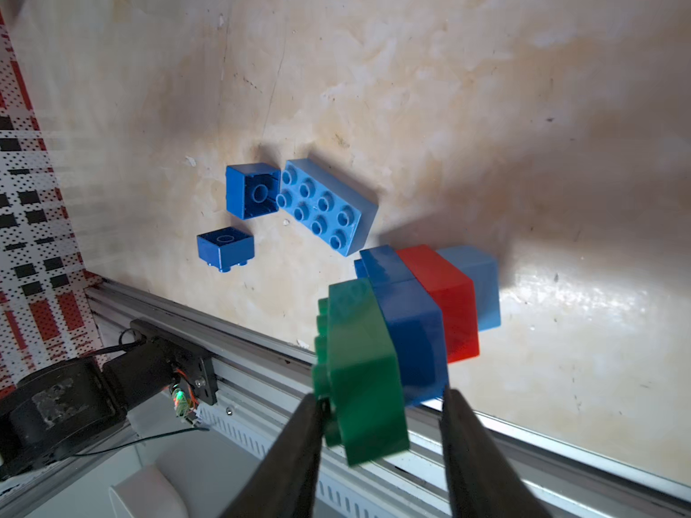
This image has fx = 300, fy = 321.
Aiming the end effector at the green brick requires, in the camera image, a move up.
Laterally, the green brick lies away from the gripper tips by 0.7 cm to the left.
